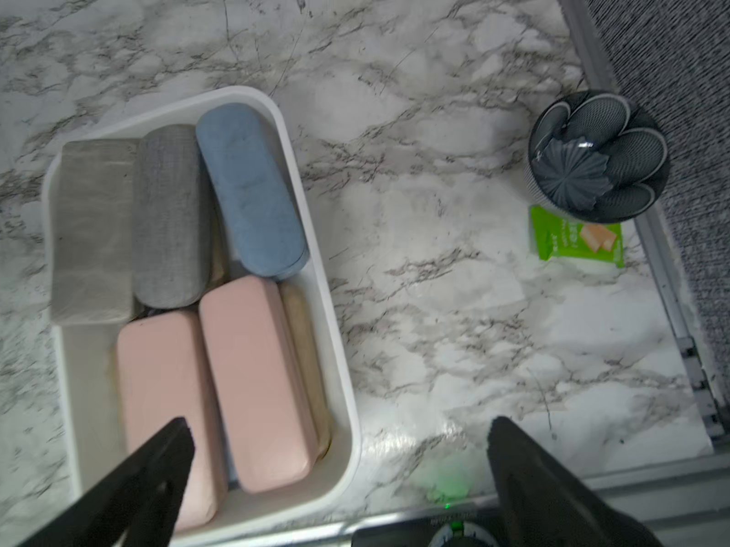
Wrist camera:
nearer item, the spot at <166, 69> vs the spot at <388, 495>:
the spot at <388, 495>
distance from camera to the spot at <183, 54>:
14.4 in
the spot at <693, 129> distance to camera:
12.6 in
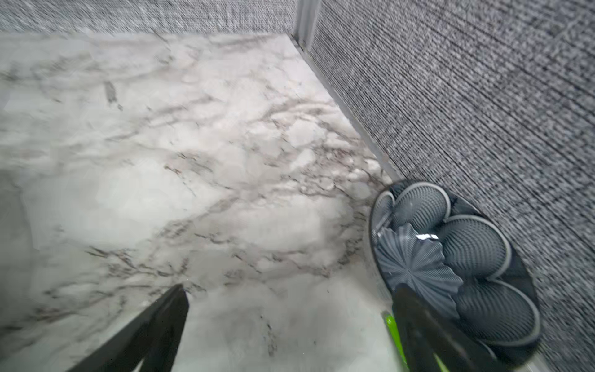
nearer item, the spot at <156, 285> vs the spot at <509, 50>:
the spot at <156, 285>
distance from camera to the spot at <164, 53>:
11.8 in
the spot at <470, 146> distance to camera:
9.6 in
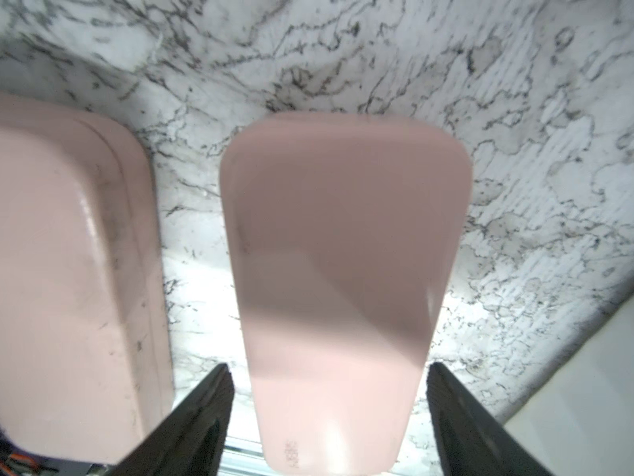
nearer item, the spot at <480, 94> vs the spot at <214, 206>:
the spot at <480, 94>
distance from camera to the spot at <524, 120>:
3.5 in
the spot at <577, 129> distance to camera:
3.5 in
